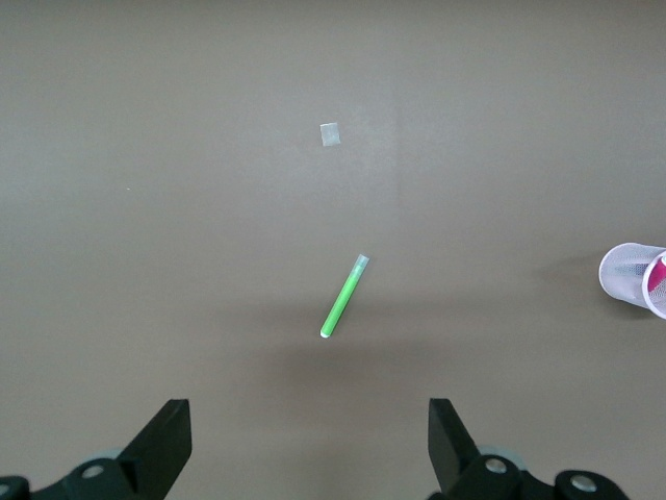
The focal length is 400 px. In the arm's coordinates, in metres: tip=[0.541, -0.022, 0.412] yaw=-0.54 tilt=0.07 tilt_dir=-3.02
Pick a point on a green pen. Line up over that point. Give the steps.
Green pen: pixel (343, 297)
Where the gripper would land: (346, 259)
Offset right in the picture ~ -0.005 m
Offset up in the picture ~ -0.054 m
Picture right, in the arm's axes = (cos(yaw), sin(yaw)) = (cos(-0.54), sin(-0.54)) = (0.858, -0.514)
Picture up, in the arm's axes = (-sin(yaw), cos(yaw)) = (0.514, 0.858)
Move = offset right * picture right + offset up * picture up = -0.005 * (0.858, -0.514) + (-0.054) * (0.514, 0.858) = (-0.032, -0.044) m
New position = tip + move = (0.541, -0.022) + (-0.032, -0.044) = (0.509, -0.066) m
Length of the move = sqrt((-0.032)**2 + (-0.044)**2) = 0.054 m
Lined up before moving (within 0.02 m)? 0.054 >= 0.02, so no
